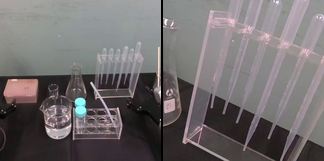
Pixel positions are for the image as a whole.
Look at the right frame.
<question>Which lies at the greater depth: the spot at 296,119 or the spot at 216,2?</question>
<answer>spot at 216,2</answer>
<question>Which is nearer to the camera, would you say: the spot at 231,150 or the spot at 219,114?</question>
<answer>spot at 231,150</answer>
<question>How far away from the viewer does the spot at 267,142 sit in inches? Digits only.</question>
<answer>13.7</answer>
<question>Which is farther away in this picture, the spot at 214,86 or the spot at 312,27?</question>
<answer>spot at 214,86</answer>
<question>Calculate the distance from the spot at 296,119 to the spot at 267,142. Measure in inches. Digits only.</question>
<answer>4.7</answer>
<question>Say how far the spot at 216,2 is from the spot at 219,114. Measure in inches. Digits only.</question>
<answer>16.7</answer>
